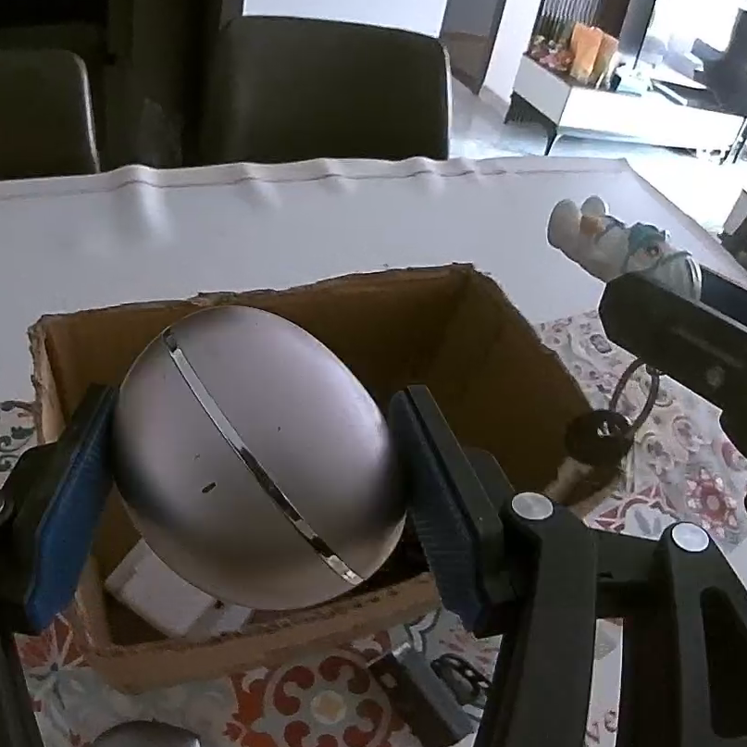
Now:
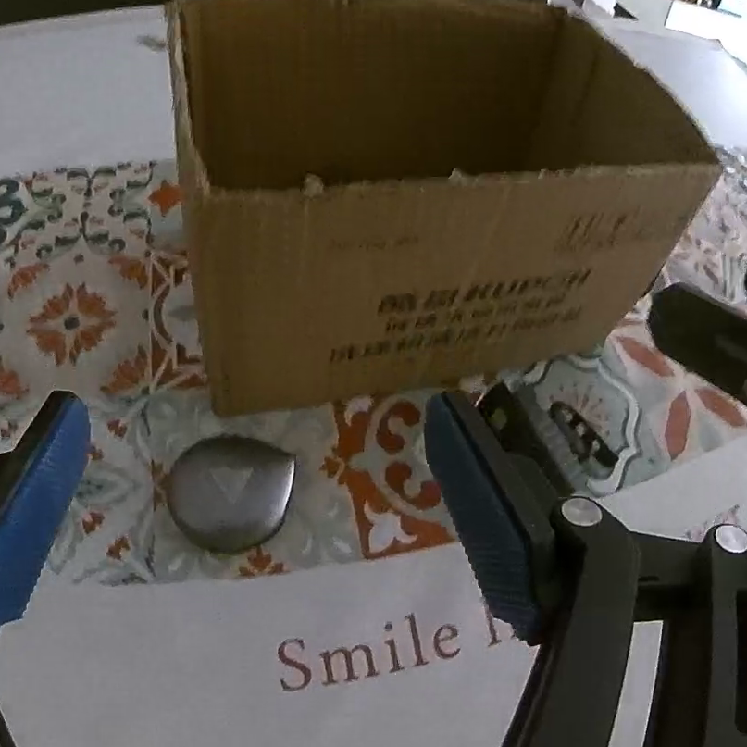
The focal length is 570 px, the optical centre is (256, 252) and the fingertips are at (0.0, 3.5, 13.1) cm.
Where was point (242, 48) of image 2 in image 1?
[112, 354]
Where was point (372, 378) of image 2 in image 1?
[266, 647]
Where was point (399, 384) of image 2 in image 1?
[292, 651]
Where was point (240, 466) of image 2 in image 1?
out of view
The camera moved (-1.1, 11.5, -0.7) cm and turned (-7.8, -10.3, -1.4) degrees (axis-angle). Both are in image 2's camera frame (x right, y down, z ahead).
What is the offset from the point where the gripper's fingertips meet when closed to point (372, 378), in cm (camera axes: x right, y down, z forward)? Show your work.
Same point in image 1: (266, 647)
Lens distortion: too large to triangulate
Depth by eye ≈ 26.2 cm
Right of the camera ≈ 5.5 cm
Down from the camera ≈ 6.0 cm
Offset = (right, down, depth) - fingertips = (5.5, 6.0, 26.2) - (0.0, 3.5, 13.1) = (5.5, 2.5, 13.1) cm
Between the fingers? no
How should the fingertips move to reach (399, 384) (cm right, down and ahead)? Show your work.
Same point in image 1: (292, 651)
Lens distortion: too large to triangulate
Depth by eye ≈ 27.4 cm
Right of the camera ≈ 7.1 cm
Down from the camera ≈ 6.6 cm
Offset = (right, down, depth) - fingertips = (7.1, 6.6, 27.4) - (0.0, 3.5, 13.1) = (7.1, 3.1, 14.3) cm
Between the fingers? no
